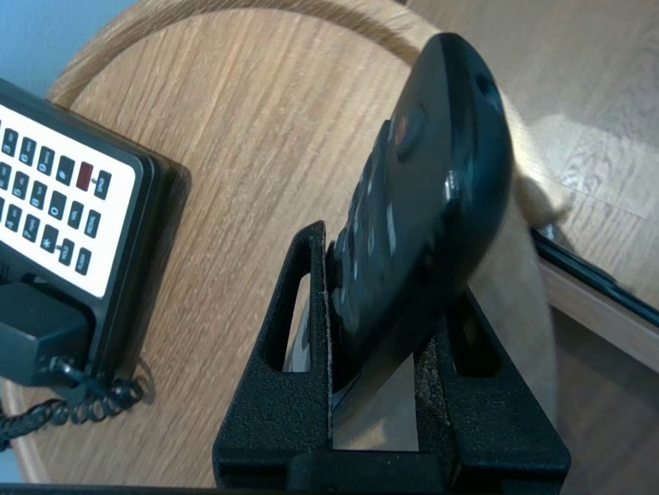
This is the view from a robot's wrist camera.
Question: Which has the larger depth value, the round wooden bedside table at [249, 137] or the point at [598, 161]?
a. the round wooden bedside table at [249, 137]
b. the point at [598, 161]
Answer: b

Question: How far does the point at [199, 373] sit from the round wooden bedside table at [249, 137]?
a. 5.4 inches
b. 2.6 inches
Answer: a

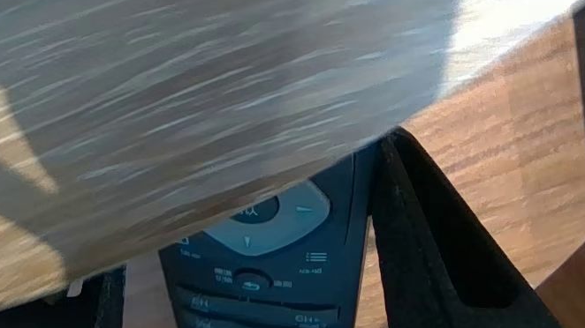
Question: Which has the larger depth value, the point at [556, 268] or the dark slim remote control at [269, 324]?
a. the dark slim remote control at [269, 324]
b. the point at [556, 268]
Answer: b

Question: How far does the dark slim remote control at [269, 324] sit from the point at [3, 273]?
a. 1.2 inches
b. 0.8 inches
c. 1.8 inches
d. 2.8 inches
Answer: d

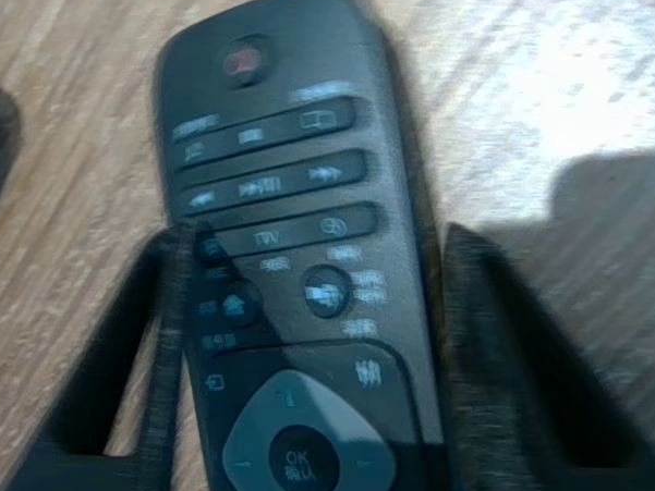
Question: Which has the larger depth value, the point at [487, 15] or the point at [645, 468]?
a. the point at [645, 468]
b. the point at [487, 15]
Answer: b

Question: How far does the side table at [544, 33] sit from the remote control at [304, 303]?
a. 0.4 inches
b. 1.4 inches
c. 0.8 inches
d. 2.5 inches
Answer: d

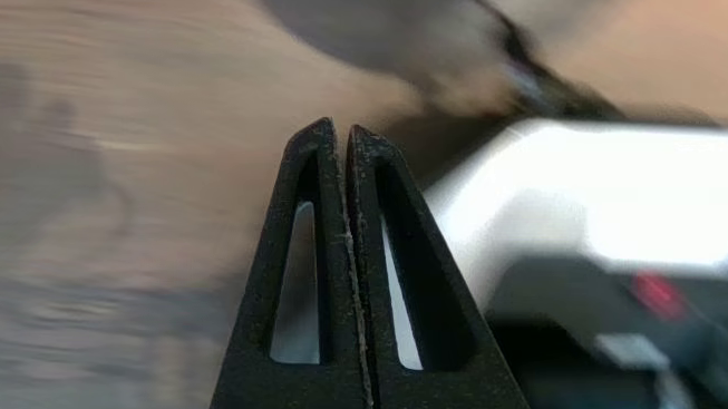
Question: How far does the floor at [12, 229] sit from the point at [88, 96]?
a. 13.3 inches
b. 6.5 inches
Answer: b

